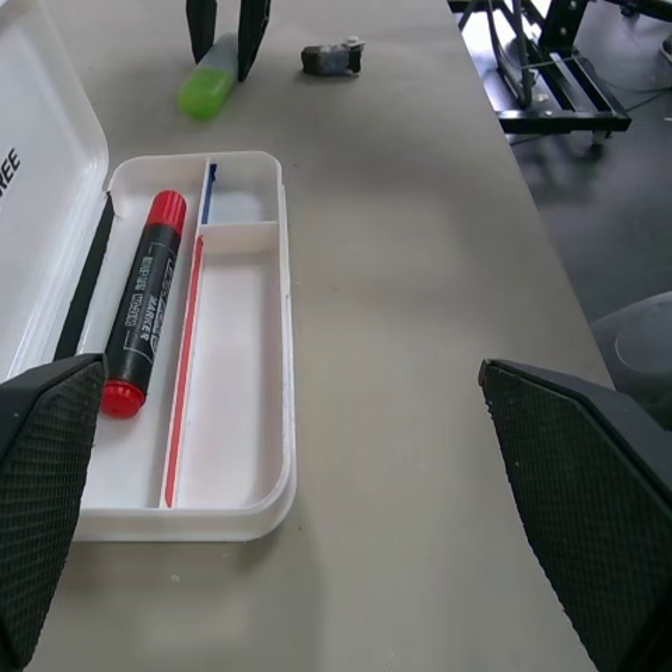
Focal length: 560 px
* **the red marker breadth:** 0.6 in
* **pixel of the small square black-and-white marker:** no small square black-and-white marker in view
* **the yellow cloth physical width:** yellow cloth not found
